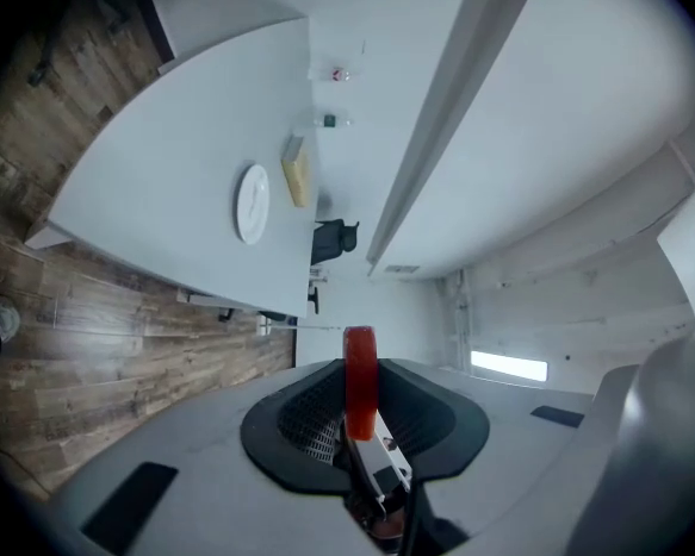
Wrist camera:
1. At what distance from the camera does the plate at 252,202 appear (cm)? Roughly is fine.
34
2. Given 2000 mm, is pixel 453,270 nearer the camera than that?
No
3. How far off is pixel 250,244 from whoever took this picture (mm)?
364
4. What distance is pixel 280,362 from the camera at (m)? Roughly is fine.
2.64
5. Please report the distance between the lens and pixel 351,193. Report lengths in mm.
1418
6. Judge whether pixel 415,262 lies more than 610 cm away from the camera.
No
